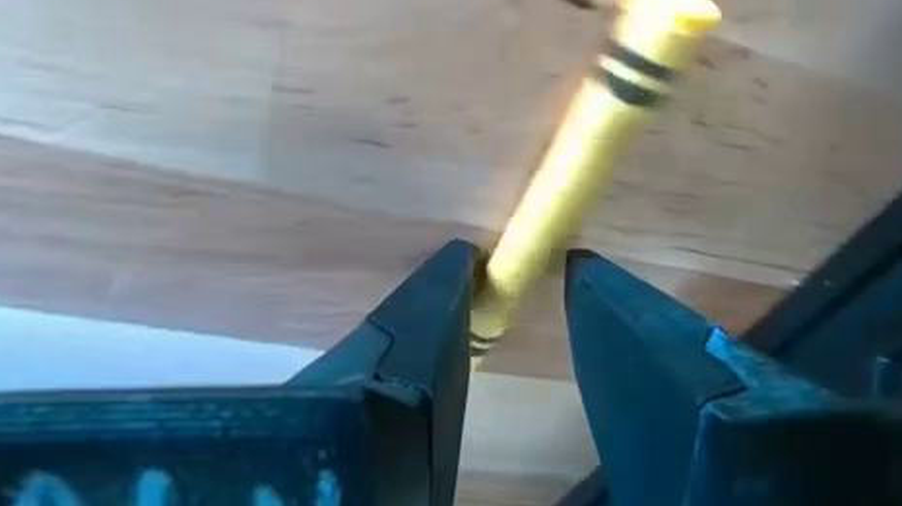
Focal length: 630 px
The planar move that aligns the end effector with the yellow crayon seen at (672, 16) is 0.5 inches to the right and 1.8 inches up.
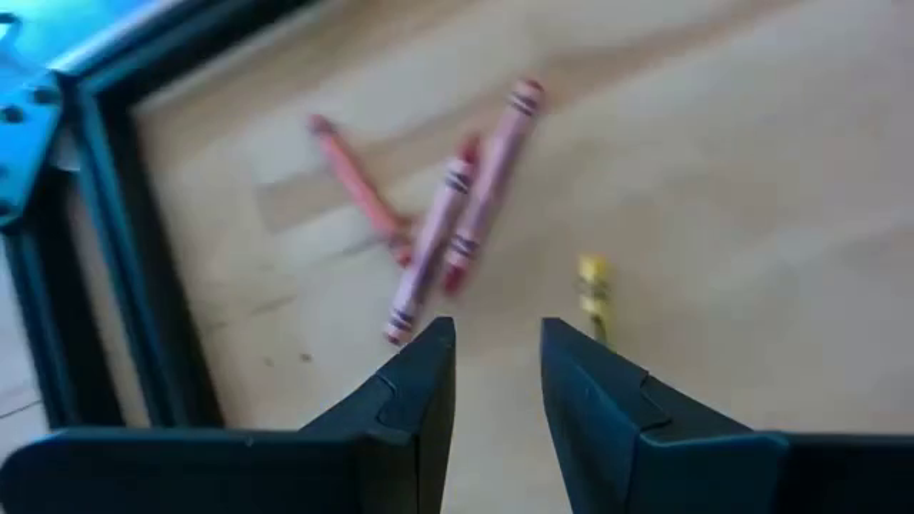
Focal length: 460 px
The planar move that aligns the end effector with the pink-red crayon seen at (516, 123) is 0.5 inches to the right and 1.7 inches up.
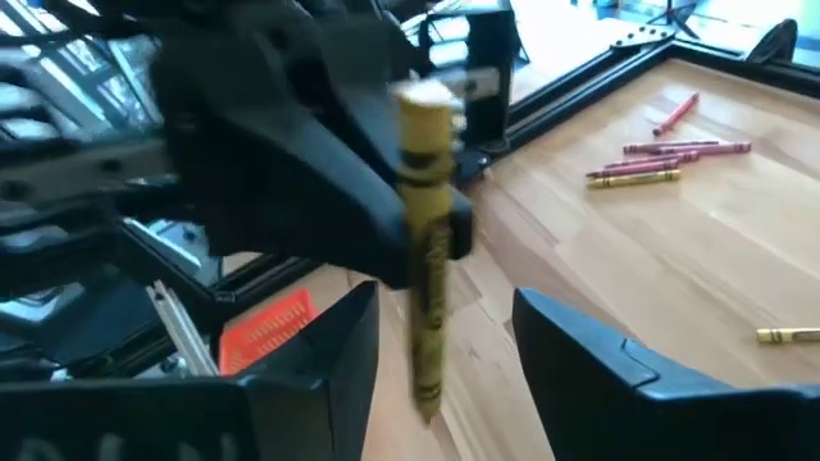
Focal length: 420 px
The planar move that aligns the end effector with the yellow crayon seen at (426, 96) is 0.4 inches to the left and 2.1 inches up.
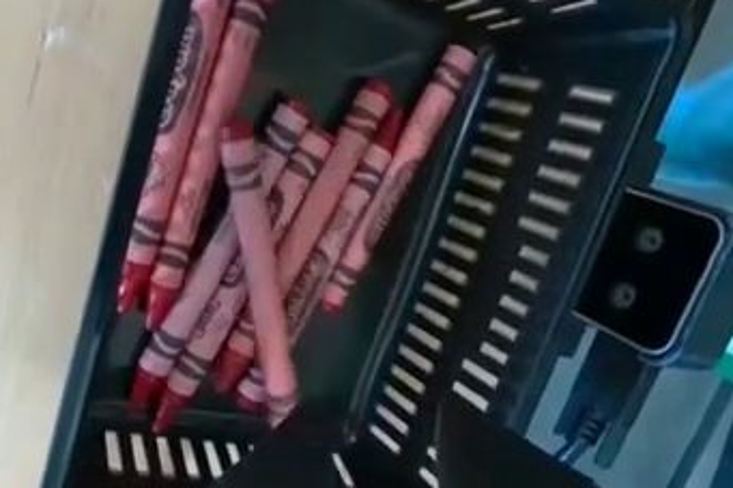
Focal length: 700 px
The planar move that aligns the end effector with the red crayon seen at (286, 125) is 0.8 inches to the left and 1.6 inches up.
